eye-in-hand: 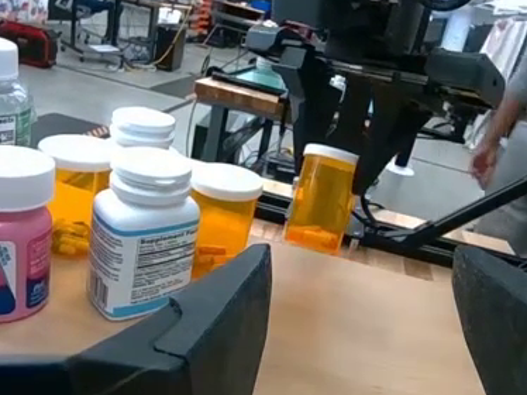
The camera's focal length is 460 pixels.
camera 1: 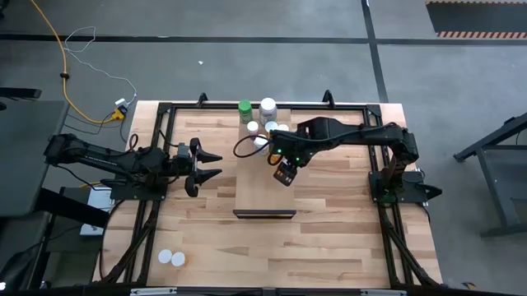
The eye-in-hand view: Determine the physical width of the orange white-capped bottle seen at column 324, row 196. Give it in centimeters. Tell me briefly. Looks like 4.0 cm.
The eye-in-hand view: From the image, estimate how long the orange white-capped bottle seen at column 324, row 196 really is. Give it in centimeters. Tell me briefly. Looks like 7.0 cm.
